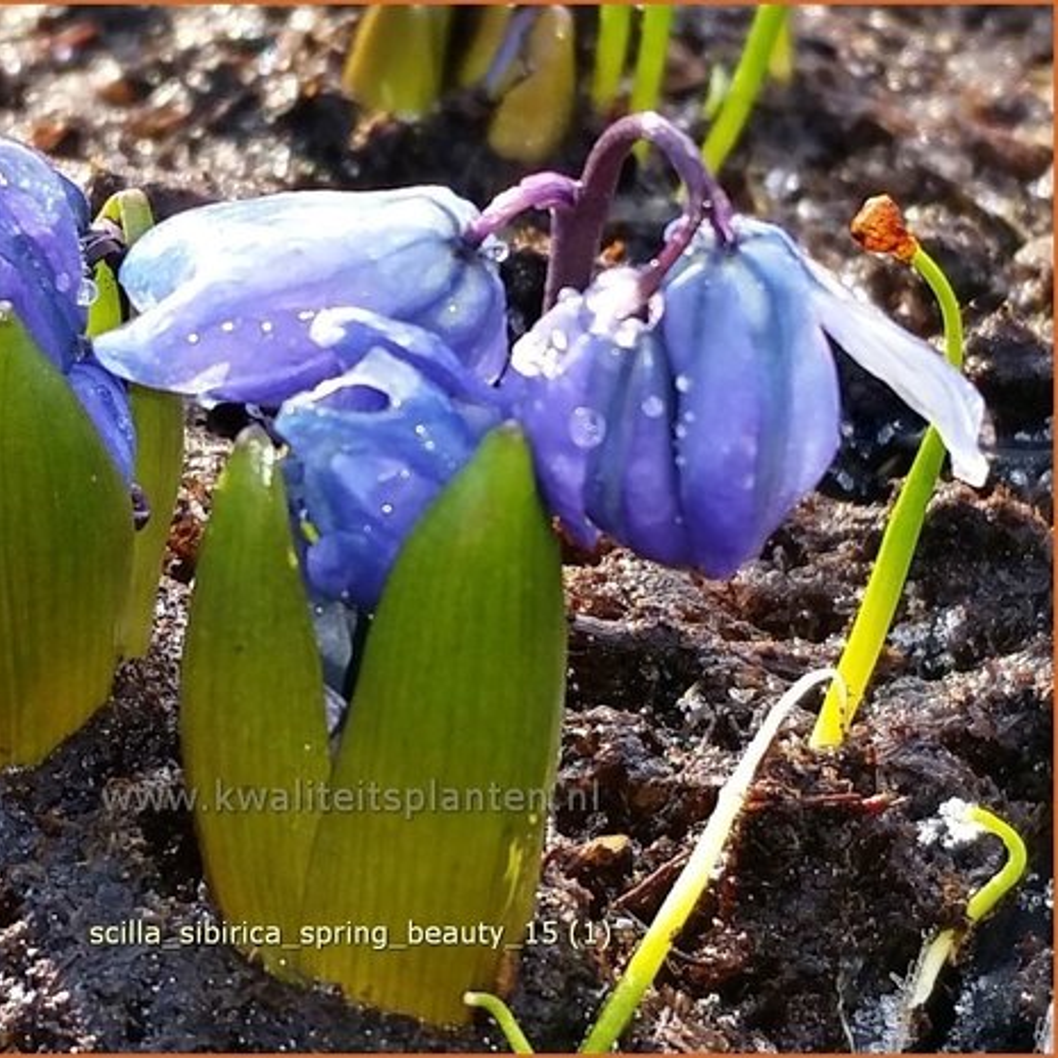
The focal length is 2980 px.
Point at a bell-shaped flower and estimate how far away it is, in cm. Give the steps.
Location: (711, 397)
Edges: (529, 433), (938, 356)
Span in pixels = √((938 − 529)² + (433 − 356)²) = 416 px
Real span ≈ 1.7 cm
Depth = focal length × real span ÷ span in pixels = 2980 × 1.7 ÷ 416 = 12.2 cm
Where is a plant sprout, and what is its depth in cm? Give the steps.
Location: (911, 497)
Edges: (838, 742), (893, 201)
Span in pixels = √((893 − 838)² + (742 − 201)²) = 544 px
Real span ≈ 2.7 cm
Depth = focal length × real span ÷ span in pixels = 2980 × 2.7 ÷ 544 = 14.8 cm
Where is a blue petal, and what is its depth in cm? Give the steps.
Location: (292, 283)
Edges: (96, 342), (488, 260)
Span in pixels = √((488 − 96)² + (342 − 260)²) = 400 px
Real span ≈ 1.7 cm
Depth = focal length × real span ÷ span in pixels = 2980 × 1.7 ÷ 400 = 12.7 cm
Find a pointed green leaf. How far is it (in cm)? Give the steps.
Location: (447, 751)
Edges: (397, 1011), (510, 428)
Span in pixels = √((510 − 397)² + (1011 − 428)²) = 594 px
Real span ≈ 2.5 cm
Depth = focal length × real span ÷ span in pixels = 2980 × 2.5 ÷ 594 = 12.5 cm
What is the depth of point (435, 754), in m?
0.13
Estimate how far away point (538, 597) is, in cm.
12.4
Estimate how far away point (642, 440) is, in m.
0.12
